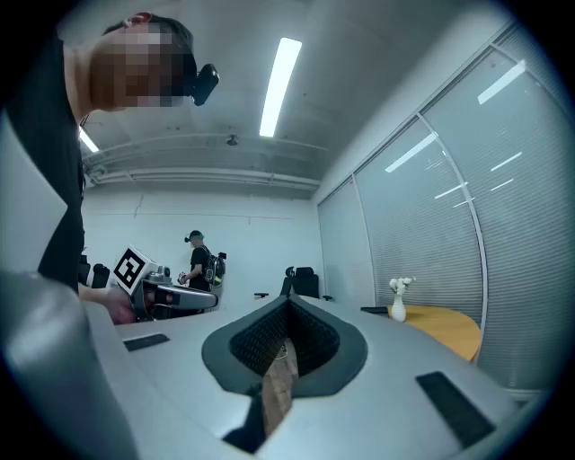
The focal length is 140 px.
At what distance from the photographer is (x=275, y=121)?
1400mm

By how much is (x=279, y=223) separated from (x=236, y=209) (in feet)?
2.904

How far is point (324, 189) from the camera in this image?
243.8 cm

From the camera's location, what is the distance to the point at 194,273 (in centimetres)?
151.9

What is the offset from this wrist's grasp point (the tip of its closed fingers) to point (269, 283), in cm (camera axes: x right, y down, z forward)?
(-31.4, 88.3, 217.7)

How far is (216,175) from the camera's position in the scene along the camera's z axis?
211.6cm

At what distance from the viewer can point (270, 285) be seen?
228.0cm

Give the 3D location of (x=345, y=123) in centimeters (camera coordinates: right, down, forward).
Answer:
(91.4, -170.9, 175.5)

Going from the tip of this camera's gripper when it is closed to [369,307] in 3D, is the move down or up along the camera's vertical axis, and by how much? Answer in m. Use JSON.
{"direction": "down", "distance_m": 0.543}

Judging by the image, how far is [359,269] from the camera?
1.589 m

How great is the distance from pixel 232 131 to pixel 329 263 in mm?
3065

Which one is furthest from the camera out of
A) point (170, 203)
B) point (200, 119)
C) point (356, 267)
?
point (170, 203)

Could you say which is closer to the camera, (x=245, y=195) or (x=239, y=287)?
(x=239, y=287)

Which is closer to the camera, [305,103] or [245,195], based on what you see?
[305,103]

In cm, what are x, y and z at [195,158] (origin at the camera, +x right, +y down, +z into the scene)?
(-191.5, -147.9, 229.6)

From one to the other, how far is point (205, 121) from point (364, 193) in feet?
9.630

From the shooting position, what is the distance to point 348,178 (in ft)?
5.998

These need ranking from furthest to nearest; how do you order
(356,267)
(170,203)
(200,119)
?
(170,203), (200,119), (356,267)

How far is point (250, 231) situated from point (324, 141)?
7.497 feet

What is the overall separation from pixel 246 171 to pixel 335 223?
1.730m

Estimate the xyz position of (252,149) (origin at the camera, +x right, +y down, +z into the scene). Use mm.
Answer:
(-662, -1510, 2287)

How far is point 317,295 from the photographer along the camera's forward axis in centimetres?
231.0

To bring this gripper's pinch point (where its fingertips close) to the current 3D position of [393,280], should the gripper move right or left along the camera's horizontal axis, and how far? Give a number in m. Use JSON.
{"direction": "right", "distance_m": 0.709}

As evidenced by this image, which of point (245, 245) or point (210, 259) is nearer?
point (210, 259)

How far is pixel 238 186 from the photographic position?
2.684 metres

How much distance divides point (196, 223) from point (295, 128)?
255.9 centimetres

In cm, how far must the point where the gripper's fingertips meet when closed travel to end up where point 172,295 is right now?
19.2
